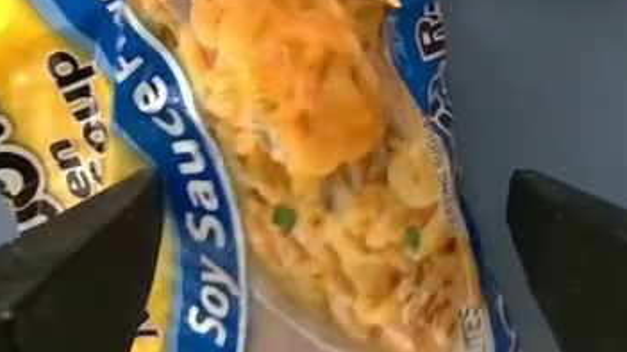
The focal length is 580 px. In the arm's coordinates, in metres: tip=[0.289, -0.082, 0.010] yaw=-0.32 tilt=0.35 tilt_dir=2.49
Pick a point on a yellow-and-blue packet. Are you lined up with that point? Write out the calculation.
Yellow-and-blue packet: pixel (299, 140)
Going straight down, the gripper lands at: (338, 194)
Offset right in the picture ≈ -0.001 m
Offset up in the picture ≈ 0.016 m
Picture right, in the arm's axes = (cos(yaw), sin(yaw)) = (cos(-0.32), sin(-0.32)) = (0.949, -0.315)
Picture up, in the arm's axes = (-sin(yaw), cos(yaw)) = (0.315, 0.949)
Move = offset right · picture right + offset up · picture up = -0.001 · (0.949, -0.315) + 0.016 · (0.315, 0.949) = (0.004, 0.015) m
Target = tip + move = (0.289, -0.082) + (0.004, 0.015) = (0.293, -0.067) m
Length of the move = √(0.004² + 0.015²) = 0.016 m
Lined up (within 0.02 m)? 0.016 < 0.02, so yes
